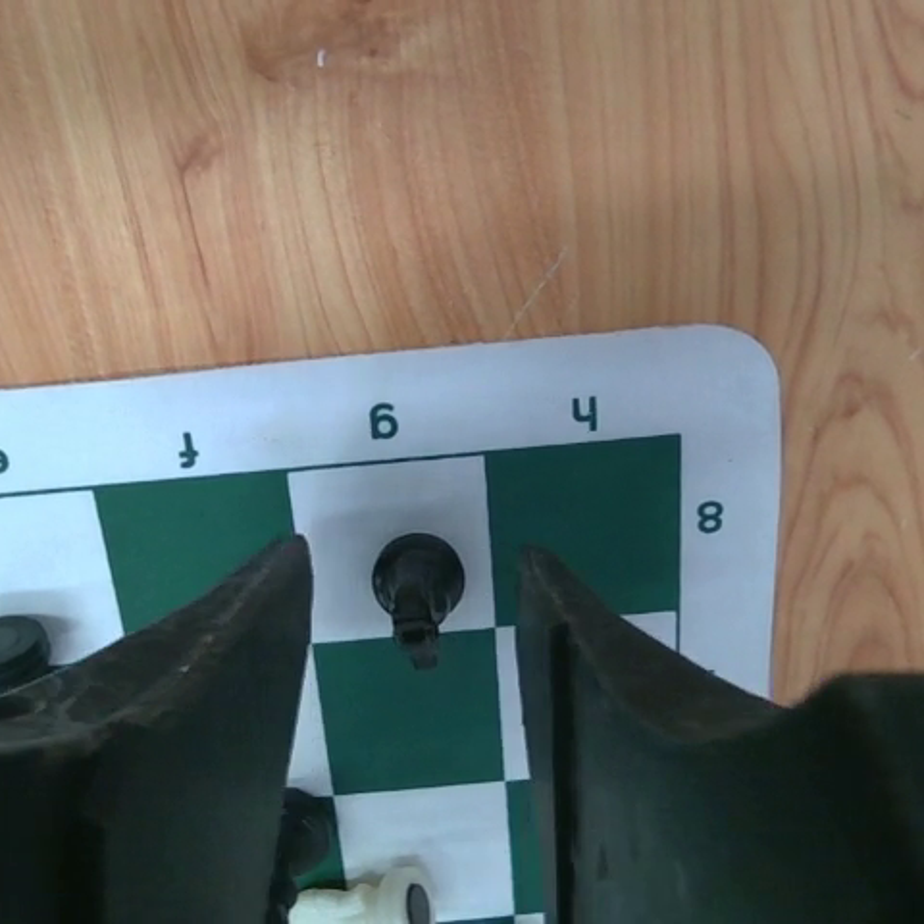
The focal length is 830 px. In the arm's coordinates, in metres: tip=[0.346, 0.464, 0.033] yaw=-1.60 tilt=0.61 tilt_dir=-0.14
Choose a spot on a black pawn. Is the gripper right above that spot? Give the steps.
Black pawn: at (418, 578)
Spot straight below the gripper: (409, 557)
Gap right in the image ~ 0.001 m
Gap up in the image ~ -0.001 m
Image right, in the arm's axes = (cos(yaw), sin(yaw)) = (cos(-1.60), sin(-1.60)) = (-0.029, -1.000)
Image up, in the arm's axes = (-sin(yaw), cos(yaw)) = (1.000, -0.029)
Move = gap right * image right + gap up * image up = 0.001 * (-0.029, -1.000) + (-0.001) * (1.000, -0.029) = (-0.001, -0.001) m
Goal = tip + move = (0.346, 0.464) + (-0.001, -0.001) = (0.345, 0.463) m
Length of the move = sqrt((-0.001)**2 + (-0.001)**2) = 0.001 m
Lined up (within 0.02 m)? 0.001 < 0.02, so yes
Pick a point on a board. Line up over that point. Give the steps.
Board: at (62, 501)
Spot straight below the gripper: (409, 557)
Gap right in the image ~ -0.065 m
Gap up in the image ~ 0.009 m
Image right, in the arm's axes = (cos(yaw), sin(yaw)) = (cos(-1.60), sin(-1.60)) = (-0.029, -1.000)
Image up, in the arm's axes = (-sin(yaw), cos(yaw)) = (1.000, -0.029)
Move = gap right * image right + gap up * image up = -0.065 * (-0.029, -1.000) + 0.009 * (1.000, -0.029) = (0.011, 0.065) m
Goal = tip + move = (0.346, 0.464) + (0.011, 0.065) = (0.357, 0.529) m
Length of the move = sqrt(0.011**2 + 0.065**2) = 0.066 m
Lined up already (within 0.02 m)? 0.066 >= 0.02, so no
